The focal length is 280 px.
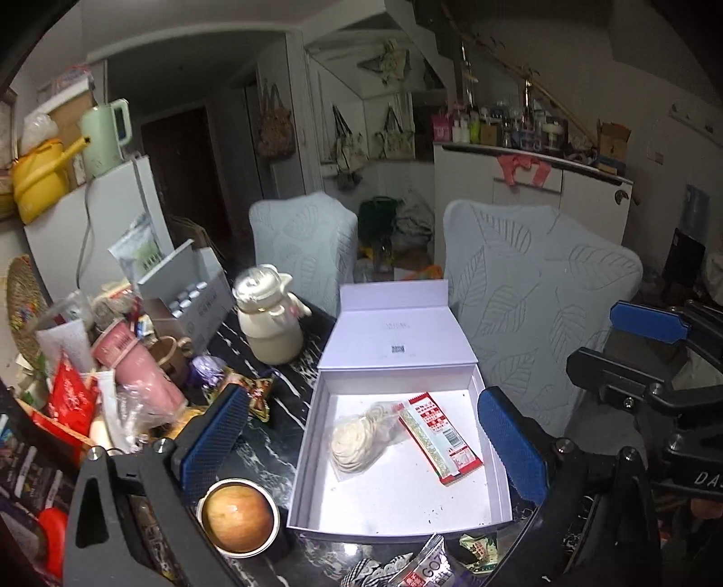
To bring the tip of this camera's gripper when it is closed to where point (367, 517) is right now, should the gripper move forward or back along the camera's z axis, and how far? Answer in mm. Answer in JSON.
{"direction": "forward", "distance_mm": 113}

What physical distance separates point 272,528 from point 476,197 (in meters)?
1.64

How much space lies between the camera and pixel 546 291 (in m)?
0.46

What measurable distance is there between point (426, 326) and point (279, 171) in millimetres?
2132

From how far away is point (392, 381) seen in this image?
37.6 cm

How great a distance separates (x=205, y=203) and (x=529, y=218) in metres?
3.70

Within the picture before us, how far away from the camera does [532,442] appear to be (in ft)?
0.22

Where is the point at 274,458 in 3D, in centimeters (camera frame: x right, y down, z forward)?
(-11.6, 20.6, 31.8)

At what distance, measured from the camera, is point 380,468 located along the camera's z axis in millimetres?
296

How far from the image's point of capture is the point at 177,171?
2.62 metres

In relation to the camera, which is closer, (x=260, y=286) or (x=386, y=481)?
(x=386, y=481)

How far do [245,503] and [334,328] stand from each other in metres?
0.34

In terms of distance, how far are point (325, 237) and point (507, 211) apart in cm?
39.9

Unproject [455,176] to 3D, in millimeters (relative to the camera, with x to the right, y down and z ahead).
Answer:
(552, -752, 1430)

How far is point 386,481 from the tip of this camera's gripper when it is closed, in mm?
232

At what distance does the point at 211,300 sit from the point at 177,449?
1.811ft

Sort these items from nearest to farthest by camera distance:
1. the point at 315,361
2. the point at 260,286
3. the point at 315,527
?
1. the point at 315,527
2. the point at 260,286
3. the point at 315,361

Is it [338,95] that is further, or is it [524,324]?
[338,95]

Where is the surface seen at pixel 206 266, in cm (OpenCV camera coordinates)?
(-37.0, -9.4, 58.7)

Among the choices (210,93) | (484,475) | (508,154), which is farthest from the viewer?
(210,93)

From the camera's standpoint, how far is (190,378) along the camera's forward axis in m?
0.44

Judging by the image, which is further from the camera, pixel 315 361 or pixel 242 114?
pixel 242 114

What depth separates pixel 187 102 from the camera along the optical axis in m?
2.25

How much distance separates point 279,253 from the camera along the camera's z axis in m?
0.73

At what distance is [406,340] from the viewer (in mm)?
426

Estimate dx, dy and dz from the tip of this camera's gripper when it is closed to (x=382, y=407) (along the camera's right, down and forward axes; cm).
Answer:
(2.7, 9.5, 20.2)

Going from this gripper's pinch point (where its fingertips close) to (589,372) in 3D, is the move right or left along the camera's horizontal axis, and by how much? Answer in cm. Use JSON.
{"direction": "right", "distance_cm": 9.9}
